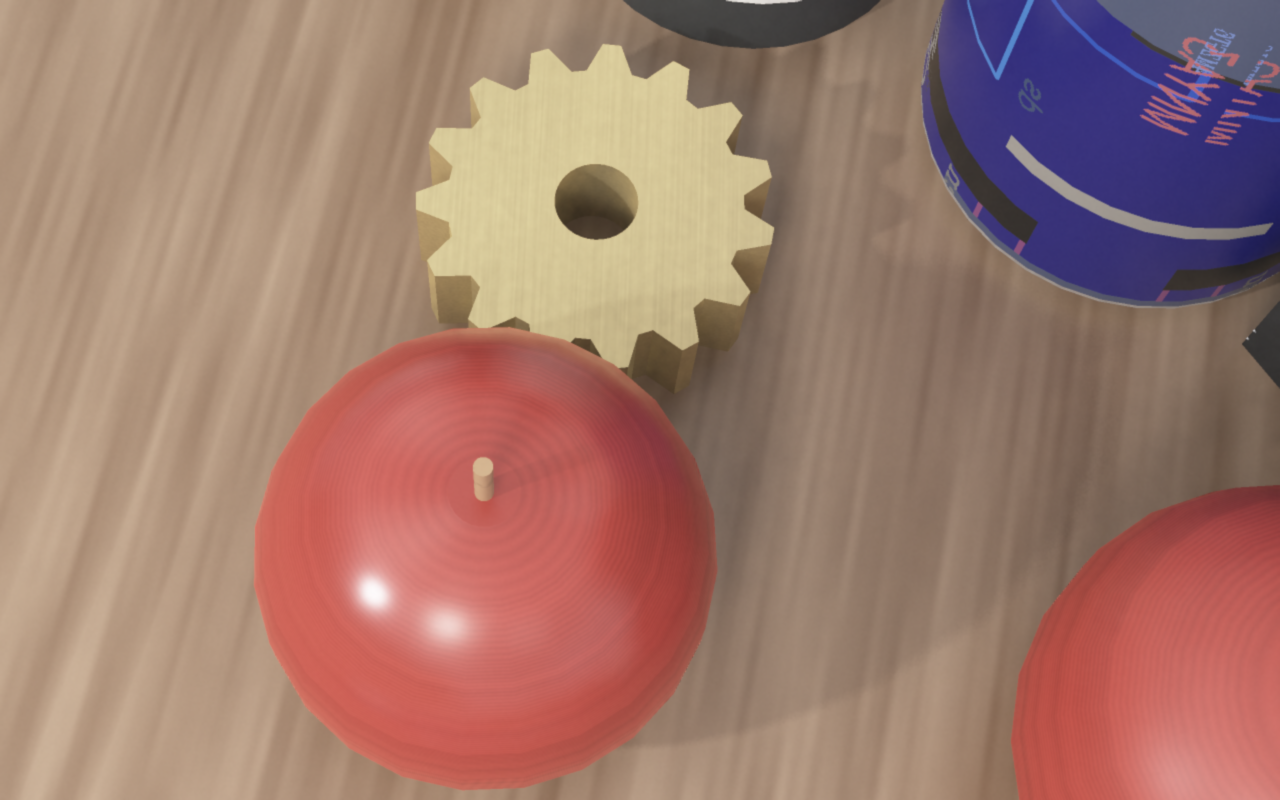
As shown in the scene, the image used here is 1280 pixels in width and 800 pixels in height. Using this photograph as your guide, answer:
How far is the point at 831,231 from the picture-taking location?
34.9cm

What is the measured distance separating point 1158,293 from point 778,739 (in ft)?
0.313

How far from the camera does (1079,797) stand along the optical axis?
269 millimetres

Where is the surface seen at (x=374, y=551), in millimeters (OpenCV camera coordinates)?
(-34, 19, 266)

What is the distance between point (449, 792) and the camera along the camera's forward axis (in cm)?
31.3

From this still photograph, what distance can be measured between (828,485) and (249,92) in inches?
4.66

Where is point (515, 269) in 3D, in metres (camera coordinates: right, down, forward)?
(-0.019, -0.020, 0.322)

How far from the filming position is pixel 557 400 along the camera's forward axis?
0.276 meters

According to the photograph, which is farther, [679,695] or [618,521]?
[679,695]

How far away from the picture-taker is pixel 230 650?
12.54 inches

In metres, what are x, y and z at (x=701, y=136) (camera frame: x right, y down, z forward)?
(0.010, -0.042, 0.332)

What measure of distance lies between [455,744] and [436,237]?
93mm

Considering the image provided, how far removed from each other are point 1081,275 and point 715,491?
69 mm

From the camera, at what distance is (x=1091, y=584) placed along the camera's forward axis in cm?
28.1

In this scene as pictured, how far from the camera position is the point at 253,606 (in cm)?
32.1

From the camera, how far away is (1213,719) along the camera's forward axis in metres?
0.258

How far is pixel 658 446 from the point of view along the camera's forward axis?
0.922 ft

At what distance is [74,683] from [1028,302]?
0.165 metres

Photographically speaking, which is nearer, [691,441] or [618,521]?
[618,521]

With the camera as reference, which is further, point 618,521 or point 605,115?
point 605,115

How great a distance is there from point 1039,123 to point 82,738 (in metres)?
0.170
